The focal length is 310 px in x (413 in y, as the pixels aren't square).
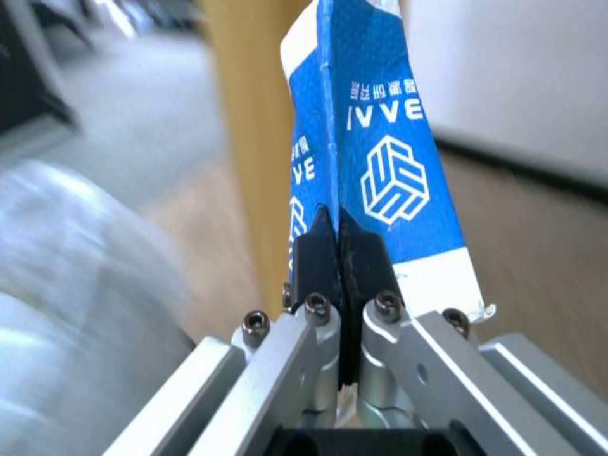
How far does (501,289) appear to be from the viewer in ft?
1.786

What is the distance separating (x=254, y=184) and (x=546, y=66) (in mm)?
659

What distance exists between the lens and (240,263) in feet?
2.187

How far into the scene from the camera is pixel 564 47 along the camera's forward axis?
23.70 inches

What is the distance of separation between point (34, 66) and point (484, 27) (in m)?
1.474

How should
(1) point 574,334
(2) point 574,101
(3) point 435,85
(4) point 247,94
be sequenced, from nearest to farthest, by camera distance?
(4) point 247,94
(1) point 574,334
(2) point 574,101
(3) point 435,85

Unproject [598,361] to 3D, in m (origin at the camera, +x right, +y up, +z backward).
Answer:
(0.432, -0.148, -0.445)

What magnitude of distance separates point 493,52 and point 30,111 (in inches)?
60.59

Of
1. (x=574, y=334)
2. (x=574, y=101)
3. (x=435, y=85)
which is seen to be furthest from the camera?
(x=435, y=85)

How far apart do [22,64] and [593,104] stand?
5.536 feet

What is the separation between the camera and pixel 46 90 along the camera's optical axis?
3.846 ft

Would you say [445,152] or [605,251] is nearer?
[605,251]

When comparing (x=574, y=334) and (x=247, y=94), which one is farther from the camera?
(x=574, y=334)

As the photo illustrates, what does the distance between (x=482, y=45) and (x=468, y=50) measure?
0.031 meters

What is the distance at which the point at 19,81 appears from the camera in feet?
3.642

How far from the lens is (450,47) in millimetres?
748

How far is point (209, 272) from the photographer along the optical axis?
661mm

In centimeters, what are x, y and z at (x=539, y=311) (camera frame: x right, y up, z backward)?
(39.4, -10.5, -50.7)

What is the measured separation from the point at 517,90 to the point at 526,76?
27mm

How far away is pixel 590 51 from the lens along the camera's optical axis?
58.0 centimetres

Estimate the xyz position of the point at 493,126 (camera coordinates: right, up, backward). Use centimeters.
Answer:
(46.6, 18.7, -74.8)

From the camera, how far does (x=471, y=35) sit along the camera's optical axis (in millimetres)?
707

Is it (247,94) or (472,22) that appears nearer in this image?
(247,94)
